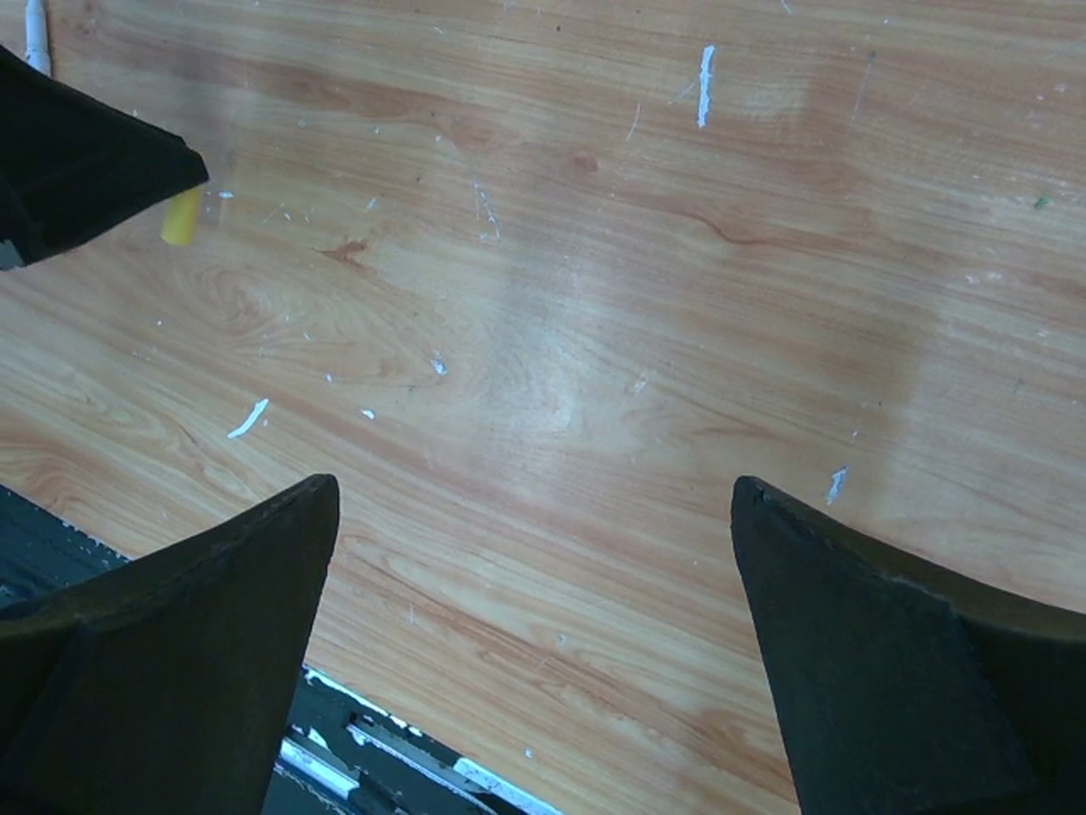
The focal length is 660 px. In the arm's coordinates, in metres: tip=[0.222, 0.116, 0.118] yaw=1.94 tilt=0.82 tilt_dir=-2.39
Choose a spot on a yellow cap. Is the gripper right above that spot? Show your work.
Yellow cap: pixel (179, 224)
Where the gripper would land: (626, 422)
Offset right in the image ≈ -0.225 m
Offset up in the image ≈ 0.085 m
Image right, in the arm's axes = (cos(yaw), sin(yaw)) = (cos(1.94), sin(1.94)) = (-0.361, 0.933)
Image up, in the arm's axes = (-sin(yaw), cos(yaw)) = (-0.933, -0.361)
Move = offset right * image right + offset up * image up = -0.225 * (-0.361, 0.933) + 0.085 * (-0.933, -0.361) = (0.002, -0.241) m
Goal = tip + move = (0.222, 0.116) + (0.002, -0.241) = (0.224, -0.125) m
Distance to move = sqrt(0.002^2 + (-0.241)^2) = 0.241 m
Lined up (within 0.02 m)? 0.241 >= 0.02, so no
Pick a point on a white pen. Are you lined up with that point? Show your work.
White pen: pixel (36, 50)
Where the gripper would land: (626, 422)
Offset right in the image ≈ -0.309 m
Offset up in the image ≈ 0.174 m
Image right, in the arm's axes = (cos(yaw), sin(yaw)) = (cos(1.94), sin(1.94)) = (-0.361, 0.933)
Image up, in the arm's axes = (-sin(yaw), cos(yaw)) = (-0.933, -0.361)
Move = offset right * image right + offset up * image up = -0.309 * (-0.361, 0.933) + 0.174 * (-0.933, -0.361) = (-0.051, -0.351) m
Goal = tip + move = (0.222, 0.116) + (-0.051, -0.351) = (0.171, -0.235) m
Distance to move = sqrt((-0.051)^2 + (-0.351)^2) = 0.355 m
Lined up (within 0.02 m)? 0.355 >= 0.02, so no
